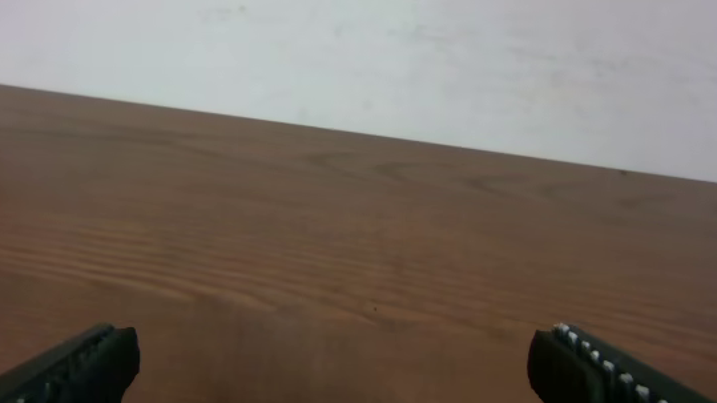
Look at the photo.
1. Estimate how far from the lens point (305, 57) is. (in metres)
0.556
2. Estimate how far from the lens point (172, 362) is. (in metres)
0.267
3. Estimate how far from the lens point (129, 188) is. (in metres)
0.416
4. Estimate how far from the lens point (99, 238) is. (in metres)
0.350
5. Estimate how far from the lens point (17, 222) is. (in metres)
0.350
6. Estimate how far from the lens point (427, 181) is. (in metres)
0.522
